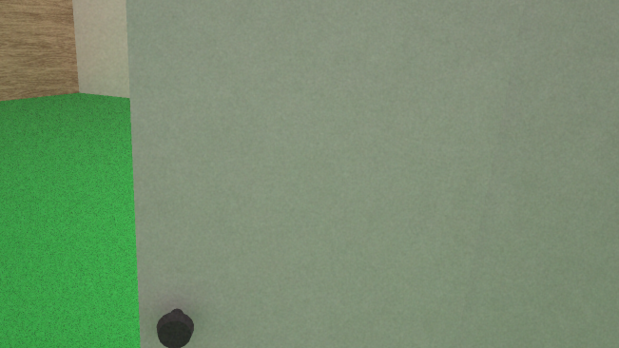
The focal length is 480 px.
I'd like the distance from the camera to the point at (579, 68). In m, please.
~0.374 m
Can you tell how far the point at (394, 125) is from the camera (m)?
~0.357 m
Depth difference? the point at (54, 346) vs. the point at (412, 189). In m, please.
~0.372 m
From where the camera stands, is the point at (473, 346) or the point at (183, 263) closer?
The point at (183, 263)
